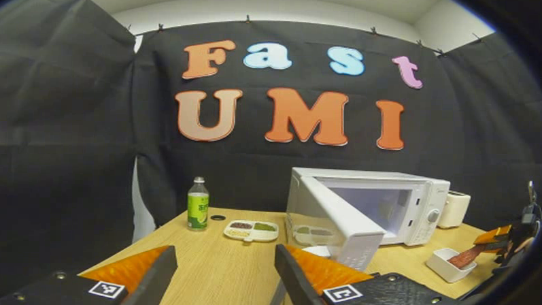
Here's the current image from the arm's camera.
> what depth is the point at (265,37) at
Approx. 100 centimetres.
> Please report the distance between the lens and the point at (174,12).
Approx. 108 centimetres.
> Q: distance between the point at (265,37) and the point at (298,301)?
Approx. 119 centimetres.
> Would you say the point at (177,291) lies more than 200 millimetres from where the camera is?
Yes.
